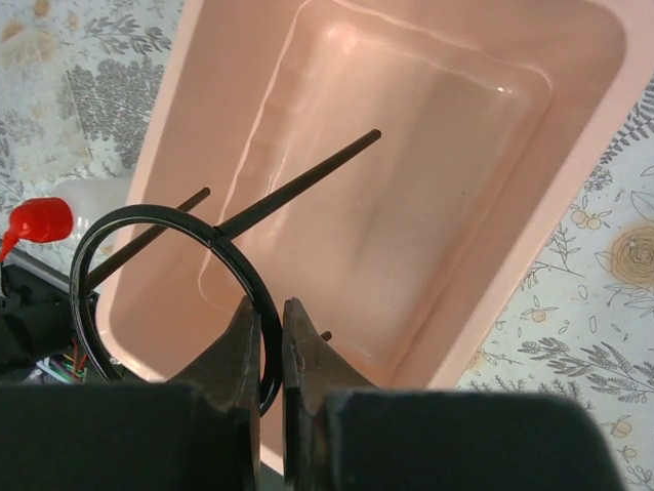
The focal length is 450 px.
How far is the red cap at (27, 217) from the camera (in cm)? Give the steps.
True span: about 3.0 cm
Edges: (22, 203), (37, 242)
Span in the image = sqrt((37 - 22)^2 + (242 - 203)^2) = 42 px
Depth = focal length * true span / span in the image = 450 * 3.0 / 42 = 32.1 cm
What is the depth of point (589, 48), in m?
0.196
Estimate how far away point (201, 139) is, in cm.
29.5
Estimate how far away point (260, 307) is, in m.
0.122
